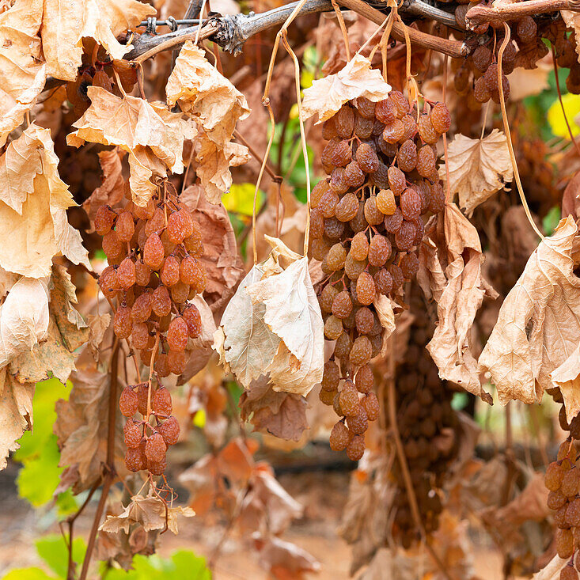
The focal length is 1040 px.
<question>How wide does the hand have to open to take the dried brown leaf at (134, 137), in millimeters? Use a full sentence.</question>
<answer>A gripper closing on the dried brown leaf at (134, 137) needs an opening of about 80 millimeters.</answer>
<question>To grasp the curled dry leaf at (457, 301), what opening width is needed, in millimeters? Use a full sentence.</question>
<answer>The true width of the curled dry leaf at (457, 301) is 33 millimeters.</answer>
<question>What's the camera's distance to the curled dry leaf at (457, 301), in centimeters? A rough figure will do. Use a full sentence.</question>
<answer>The curled dry leaf at (457, 301) sits 72 centimeters from the camera.</answer>
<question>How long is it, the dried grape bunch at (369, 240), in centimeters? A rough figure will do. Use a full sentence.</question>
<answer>In real life, the dried grape bunch at (369, 240) is about 24 centimeters long.</answer>
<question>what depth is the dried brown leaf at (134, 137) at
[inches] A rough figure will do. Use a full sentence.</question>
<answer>The distance between the lens and the dried brown leaf at (134, 137) is 27 inches.</answer>
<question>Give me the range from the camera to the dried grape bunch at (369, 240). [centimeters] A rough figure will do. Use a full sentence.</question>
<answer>The estimated depth of the dried grape bunch at (369, 240) from the camera is 68 centimeters.</answer>
